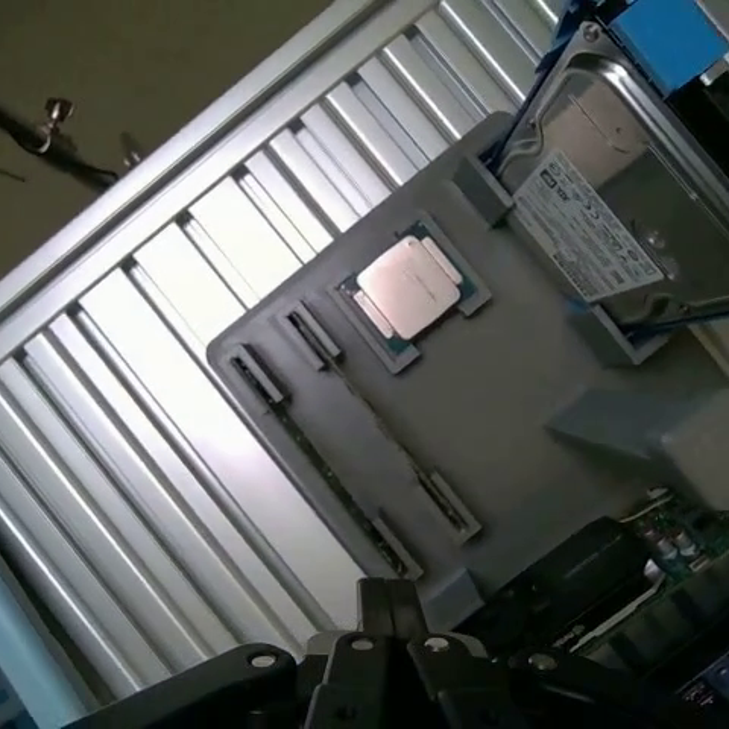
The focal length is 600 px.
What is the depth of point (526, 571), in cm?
28.4
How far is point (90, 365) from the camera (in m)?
0.33
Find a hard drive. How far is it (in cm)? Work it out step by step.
Pixel: (649, 236)
Edges: (533, 96), (714, 314)
Size in pixels = √((714 − 533)² + (314 − 96)²) = 283 px
Physical size ≈ 10.0 cm
Distance = focal length × physical size / size in pixels = 600 × 10.0 / 283 = 21.2 cm
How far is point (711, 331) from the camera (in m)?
0.32
